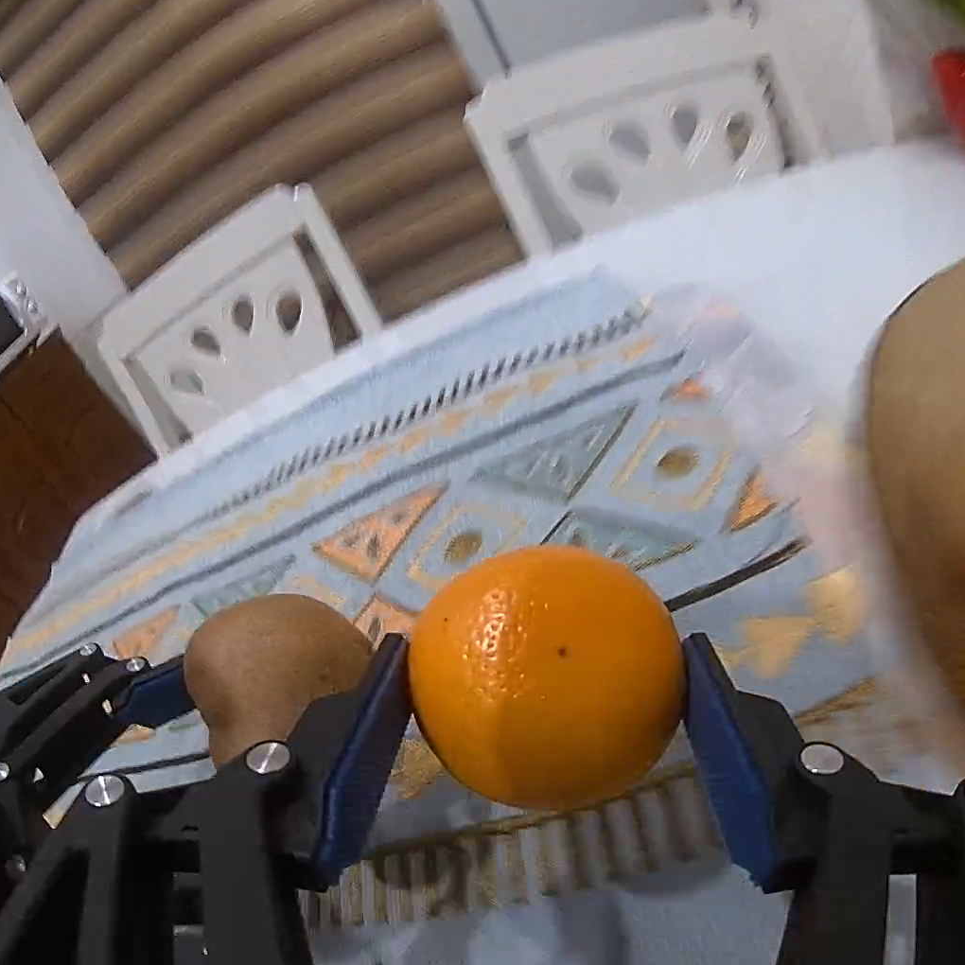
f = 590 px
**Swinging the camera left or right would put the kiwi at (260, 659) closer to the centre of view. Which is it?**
Left.

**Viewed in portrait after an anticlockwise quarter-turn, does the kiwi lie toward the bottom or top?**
Bottom.

